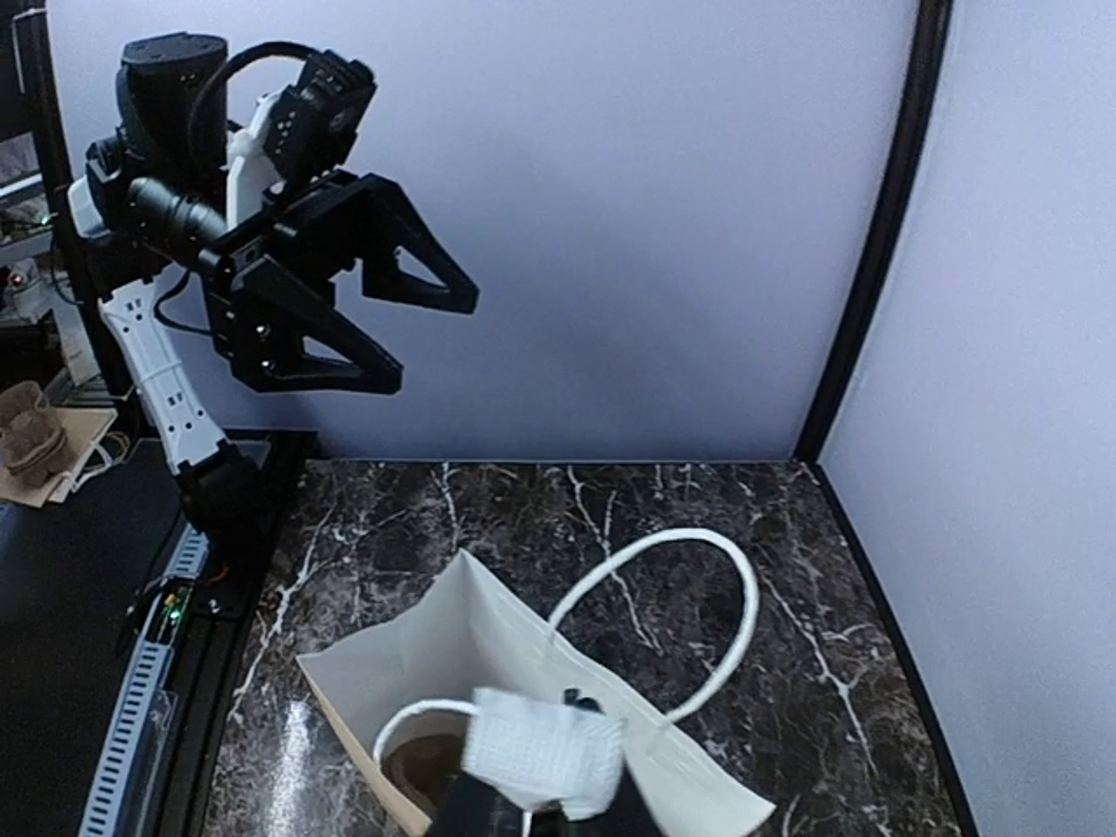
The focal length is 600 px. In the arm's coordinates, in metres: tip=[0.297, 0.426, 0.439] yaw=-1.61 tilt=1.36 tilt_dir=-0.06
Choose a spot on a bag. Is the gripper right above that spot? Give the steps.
Bag: pixel (403, 672)
Where the gripper would land: below the picture
Offset right in the picture ≈ -0.061 m
Offset up in the picture ≈ 0.116 m
Picture right, in the arm's axes = (cos(yaw), sin(yaw)) = (cos(-1.61), sin(-1.61)) = (-0.039, -0.999)
Picture up, in the arm's axes = (-sin(yaw), cos(yaw)) = (0.999, -0.039)
Move = offset right · picture right + offset up · picture up = -0.061 · (-0.039, -0.999) + 0.116 · (0.999, -0.039) = (0.118, 0.056) m
Target = tip + move = (0.297, 0.426) + (0.118, 0.056) = (0.415, 0.482) m
Distance to move = √(0.118² + 0.056²) = 0.131 m
Lined up (within 0.02 m)? 0.131 ≥ 0.02, so no
